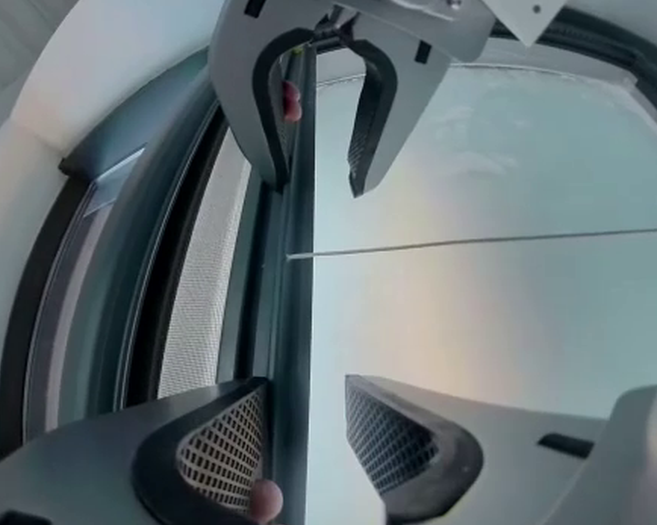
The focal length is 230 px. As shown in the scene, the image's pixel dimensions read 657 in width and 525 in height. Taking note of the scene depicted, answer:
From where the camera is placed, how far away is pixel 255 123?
102 millimetres

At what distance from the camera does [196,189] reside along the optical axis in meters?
0.15

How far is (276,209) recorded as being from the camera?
14.1 centimetres

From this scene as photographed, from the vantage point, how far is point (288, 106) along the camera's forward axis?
133mm

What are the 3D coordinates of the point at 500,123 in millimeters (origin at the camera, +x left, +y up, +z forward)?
(-213, 171, 225)

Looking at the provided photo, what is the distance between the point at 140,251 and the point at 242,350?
85 millimetres

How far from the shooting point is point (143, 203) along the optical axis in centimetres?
11.9

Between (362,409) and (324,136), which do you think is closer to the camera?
(362,409)

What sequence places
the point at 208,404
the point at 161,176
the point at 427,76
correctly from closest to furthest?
the point at 208,404, the point at 427,76, the point at 161,176

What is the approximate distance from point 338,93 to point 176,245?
0.33 m

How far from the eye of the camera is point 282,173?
0.442 feet

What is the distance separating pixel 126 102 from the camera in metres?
0.34

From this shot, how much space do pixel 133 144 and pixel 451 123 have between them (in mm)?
685

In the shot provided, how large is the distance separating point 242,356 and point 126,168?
0.71m

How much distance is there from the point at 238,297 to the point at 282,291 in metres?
0.02

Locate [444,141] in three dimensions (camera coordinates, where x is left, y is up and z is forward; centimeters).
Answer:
(-13.4, 13.9, 23.5)

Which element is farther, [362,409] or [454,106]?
[454,106]

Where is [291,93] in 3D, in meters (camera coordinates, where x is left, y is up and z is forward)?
(0.022, 0.111, 0.129)

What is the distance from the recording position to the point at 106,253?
104 mm

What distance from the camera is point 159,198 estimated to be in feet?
0.42

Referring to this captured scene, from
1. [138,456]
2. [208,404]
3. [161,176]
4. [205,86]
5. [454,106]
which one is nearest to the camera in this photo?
[138,456]

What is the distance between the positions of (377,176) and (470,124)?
205mm
